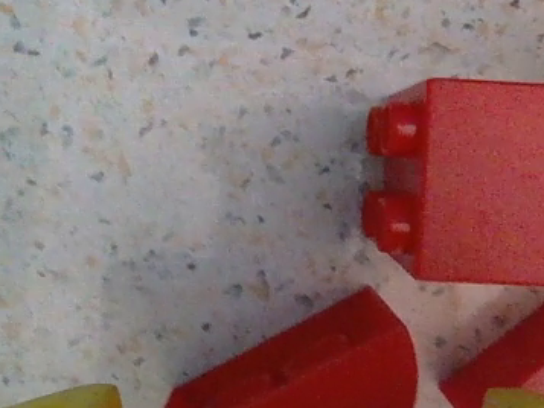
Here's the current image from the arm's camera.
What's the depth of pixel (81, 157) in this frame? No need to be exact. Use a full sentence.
In this image, the depth of pixel (81, 157) is roughly 12 cm.
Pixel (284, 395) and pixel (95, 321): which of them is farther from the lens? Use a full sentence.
Of the two, pixel (284, 395) and pixel (95, 321), the farther is pixel (95, 321).
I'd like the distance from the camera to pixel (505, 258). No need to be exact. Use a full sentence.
In this image, the depth of pixel (505, 258) is roughly 9 cm.
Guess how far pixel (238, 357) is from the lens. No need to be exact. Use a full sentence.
Pixel (238, 357) has a depth from the camera of 12 cm.
